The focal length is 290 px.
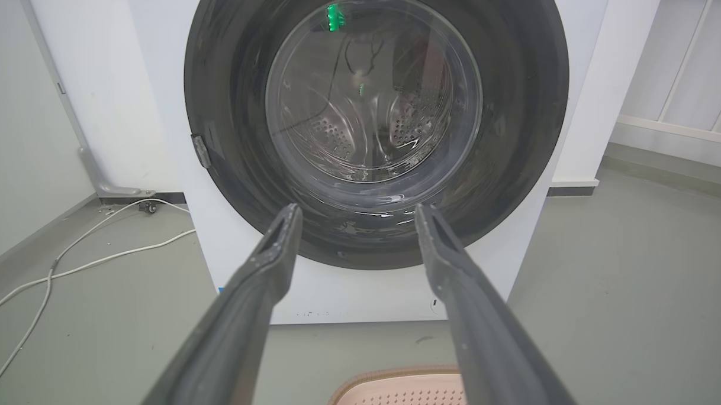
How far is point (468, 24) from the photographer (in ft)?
1.125

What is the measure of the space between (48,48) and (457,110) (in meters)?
1.334

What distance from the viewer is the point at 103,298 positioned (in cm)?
77.6

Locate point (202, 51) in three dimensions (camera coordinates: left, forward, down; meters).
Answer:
(0.196, 0.352, -0.188)

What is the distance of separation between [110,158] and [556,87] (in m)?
1.451

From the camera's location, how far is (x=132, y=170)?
1146 millimetres

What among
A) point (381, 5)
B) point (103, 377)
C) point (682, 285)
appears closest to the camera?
point (381, 5)

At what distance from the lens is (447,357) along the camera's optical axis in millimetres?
622

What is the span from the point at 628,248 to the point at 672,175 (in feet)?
2.472

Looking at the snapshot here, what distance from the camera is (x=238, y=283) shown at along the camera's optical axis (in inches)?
2.88

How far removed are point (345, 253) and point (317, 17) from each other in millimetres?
356

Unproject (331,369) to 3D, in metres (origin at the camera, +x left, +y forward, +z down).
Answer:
(0.061, 0.609, 0.349)

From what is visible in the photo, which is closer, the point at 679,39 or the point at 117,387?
the point at 117,387

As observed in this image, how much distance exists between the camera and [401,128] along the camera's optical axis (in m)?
0.487

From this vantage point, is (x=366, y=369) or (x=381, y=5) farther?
(x=366, y=369)

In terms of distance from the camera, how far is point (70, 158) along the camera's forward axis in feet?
3.407

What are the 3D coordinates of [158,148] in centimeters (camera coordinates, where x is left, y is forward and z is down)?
(77.1, 109.4, -20.8)

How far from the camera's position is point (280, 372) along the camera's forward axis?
605 millimetres

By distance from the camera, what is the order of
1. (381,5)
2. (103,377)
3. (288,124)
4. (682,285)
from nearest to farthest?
(381,5), (288,124), (103,377), (682,285)

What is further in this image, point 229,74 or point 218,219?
point 218,219

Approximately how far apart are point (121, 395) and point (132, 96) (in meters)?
0.929

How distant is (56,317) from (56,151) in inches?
24.20

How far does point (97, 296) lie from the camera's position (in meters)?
0.784
